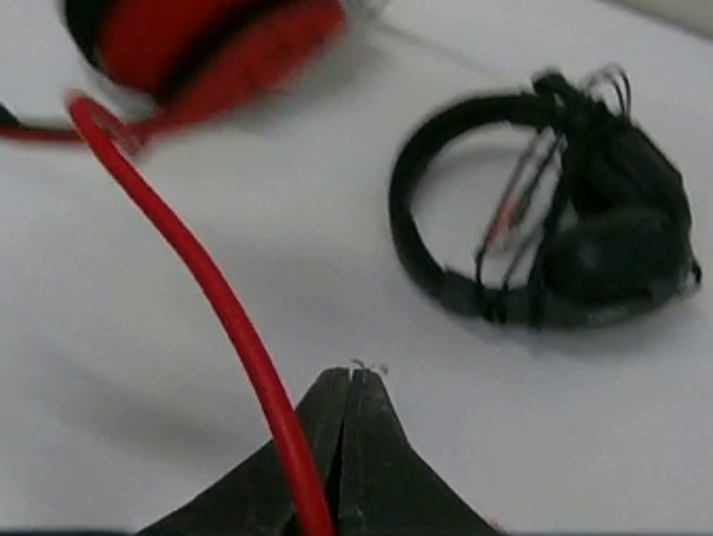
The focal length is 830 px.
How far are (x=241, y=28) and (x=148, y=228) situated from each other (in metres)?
0.279

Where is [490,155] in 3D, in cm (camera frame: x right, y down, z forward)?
(9.1, -7.7, 56.2)

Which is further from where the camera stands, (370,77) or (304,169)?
(370,77)

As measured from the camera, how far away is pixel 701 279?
0.518 m

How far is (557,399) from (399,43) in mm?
304

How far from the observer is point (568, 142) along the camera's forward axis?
511 mm

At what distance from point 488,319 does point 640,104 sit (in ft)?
0.817

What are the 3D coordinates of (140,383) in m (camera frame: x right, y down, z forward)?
(-0.116, 0.062, 0.446)

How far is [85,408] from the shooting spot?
0.434m

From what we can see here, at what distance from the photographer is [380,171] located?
1.799 feet

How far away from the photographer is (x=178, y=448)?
425 mm

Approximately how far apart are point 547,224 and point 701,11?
1.019ft

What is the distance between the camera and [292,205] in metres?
0.525

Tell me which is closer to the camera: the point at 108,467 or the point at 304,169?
the point at 108,467

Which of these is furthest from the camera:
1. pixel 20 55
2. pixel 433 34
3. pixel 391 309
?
pixel 433 34

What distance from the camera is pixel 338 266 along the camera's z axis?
0.500m

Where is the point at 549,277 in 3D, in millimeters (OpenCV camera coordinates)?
(105, 5, 450)

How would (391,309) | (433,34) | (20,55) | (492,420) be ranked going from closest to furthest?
(492,420) → (391,309) → (20,55) → (433,34)

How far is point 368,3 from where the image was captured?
56.5cm

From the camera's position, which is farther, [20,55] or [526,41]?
[526,41]

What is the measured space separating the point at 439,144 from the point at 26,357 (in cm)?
27.5

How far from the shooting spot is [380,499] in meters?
0.087

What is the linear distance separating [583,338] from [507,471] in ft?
0.328
